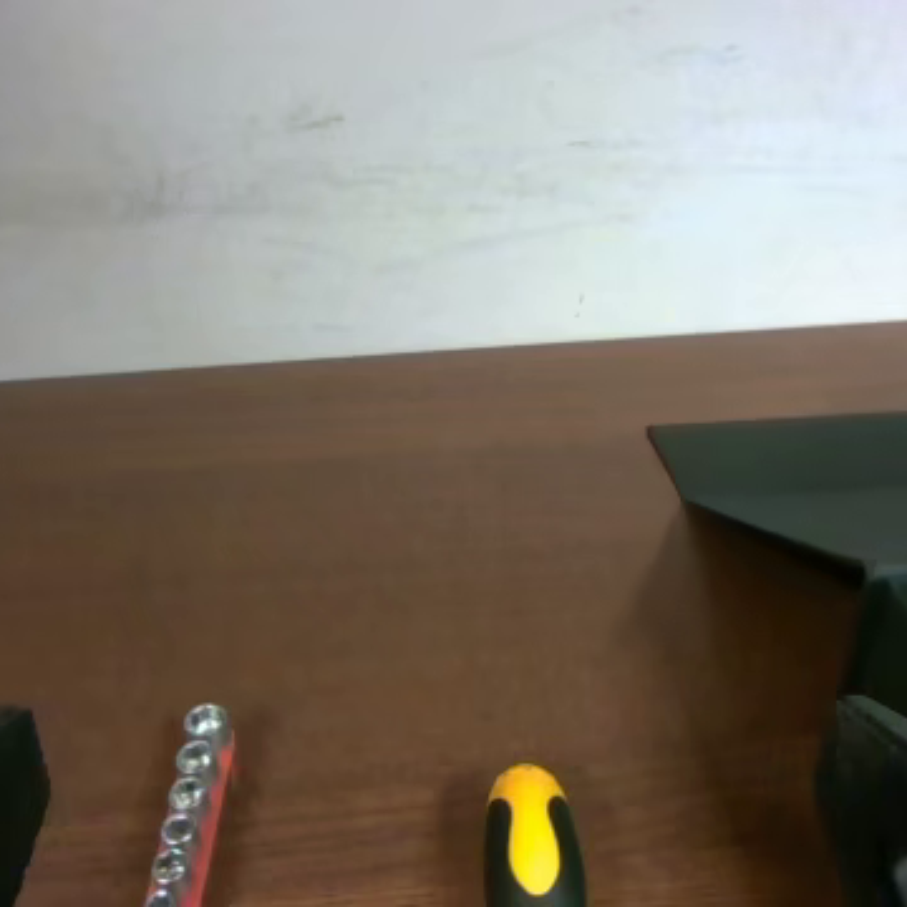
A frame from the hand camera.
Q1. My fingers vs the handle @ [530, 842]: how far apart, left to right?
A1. right: 2.8 centimeters

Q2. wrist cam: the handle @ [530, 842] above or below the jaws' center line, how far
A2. down: 13.1 centimeters

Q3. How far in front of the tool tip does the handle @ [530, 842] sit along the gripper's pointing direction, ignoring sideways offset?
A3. 9.1 centimeters

